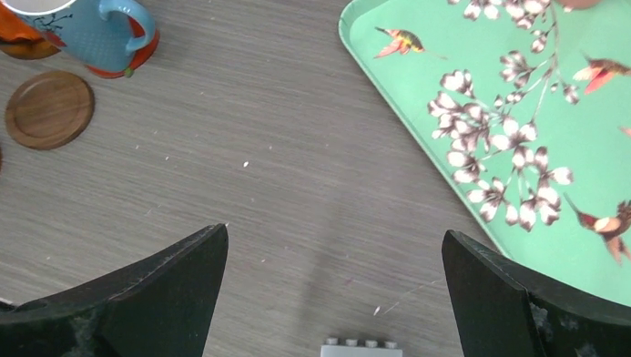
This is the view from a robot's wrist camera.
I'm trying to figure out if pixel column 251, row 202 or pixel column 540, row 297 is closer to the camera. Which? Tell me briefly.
That's pixel column 540, row 297.
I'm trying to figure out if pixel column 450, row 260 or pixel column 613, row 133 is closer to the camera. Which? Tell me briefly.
That's pixel column 450, row 260.
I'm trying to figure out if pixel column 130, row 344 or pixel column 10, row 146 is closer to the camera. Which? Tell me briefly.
That's pixel column 130, row 344.
